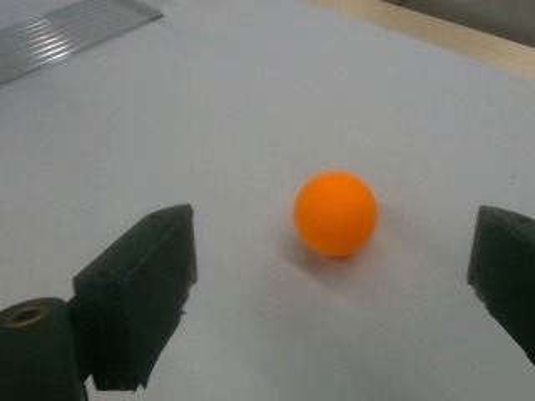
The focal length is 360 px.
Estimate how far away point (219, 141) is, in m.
0.244
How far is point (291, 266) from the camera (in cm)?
18.3
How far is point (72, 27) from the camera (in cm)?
33.9
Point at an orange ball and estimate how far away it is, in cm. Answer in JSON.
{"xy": [336, 213], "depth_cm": 16.3}
